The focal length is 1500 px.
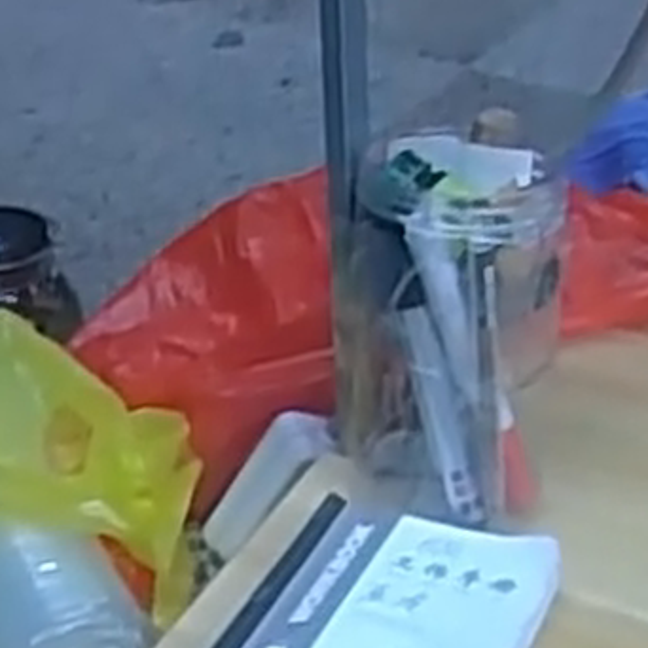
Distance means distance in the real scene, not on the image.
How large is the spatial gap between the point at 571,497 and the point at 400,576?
0.339 feet

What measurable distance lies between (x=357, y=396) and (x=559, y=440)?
107 mm

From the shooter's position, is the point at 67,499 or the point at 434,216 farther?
the point at 67,499

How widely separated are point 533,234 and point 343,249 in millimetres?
76

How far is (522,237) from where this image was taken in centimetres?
58.7

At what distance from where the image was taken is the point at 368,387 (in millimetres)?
624

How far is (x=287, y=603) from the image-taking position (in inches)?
22.56

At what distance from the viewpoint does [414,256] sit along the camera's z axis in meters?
0.573

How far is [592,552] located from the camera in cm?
62.2

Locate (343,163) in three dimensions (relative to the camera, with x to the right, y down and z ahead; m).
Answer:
(0.008, -0.064, 0.602)

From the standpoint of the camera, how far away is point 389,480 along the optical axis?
0.663m

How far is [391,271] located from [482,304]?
0.037 m

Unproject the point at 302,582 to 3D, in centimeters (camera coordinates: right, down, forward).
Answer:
(-0.9, 9.8, 58.5)

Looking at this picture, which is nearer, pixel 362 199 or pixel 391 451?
pixel 362 199

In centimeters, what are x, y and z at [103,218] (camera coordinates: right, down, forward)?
(-35.4, -16.8, 238.6)

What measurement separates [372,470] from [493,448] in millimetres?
77

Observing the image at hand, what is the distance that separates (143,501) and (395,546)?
0.126m

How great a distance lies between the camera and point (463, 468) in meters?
0.610

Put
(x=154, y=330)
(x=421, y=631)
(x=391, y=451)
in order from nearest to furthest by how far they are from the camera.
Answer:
(x=421, y=631) < (x=391, y=451) < (x=154, y=330)

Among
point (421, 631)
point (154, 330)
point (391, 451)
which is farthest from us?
point (154, 330)

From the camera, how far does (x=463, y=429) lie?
0.602m

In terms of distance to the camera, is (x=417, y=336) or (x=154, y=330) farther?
(x=154, y=330)

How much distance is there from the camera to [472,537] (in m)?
0.603
